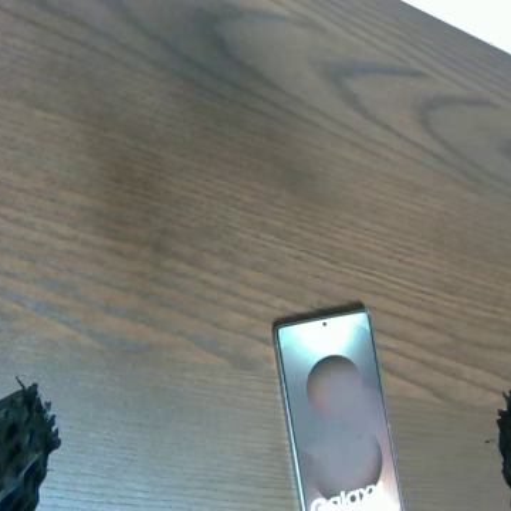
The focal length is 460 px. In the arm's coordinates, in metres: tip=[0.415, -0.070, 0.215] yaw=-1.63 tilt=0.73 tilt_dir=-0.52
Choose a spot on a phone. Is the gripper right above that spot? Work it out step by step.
Phone: at (342, 452)
Spot straight below the gripper: (136, 367)
Gap right in the picture: about 0.149 m
Gap up in the picture: about -0.061 m
Picture right, in the arm's axes = (cos(yaw), sin(yaw)) = (cos(-1.63), sin(-1.63)) = (-0.059, -0.998)
Picture up, in the arm's axes = (-sin(yaw), cos(yaw)) = (0.998, -0.059)
Move = gap right * picture right + gap up * picture up = 0.149 * (-0.059, -0.998) + (-0.061) * (0.998, -0.059) = (-0.070, -0.145) m
Goal = tip + move = (0.415, -0.070) + (-0.070, -0.145) = (0.345, -0.215) m
Length of the move = sqrt((-0.070)^2 + (-0.145)^2) = 0.161 m
Lined up (within 0.02 m)? 0.161 >= 0.02, so no
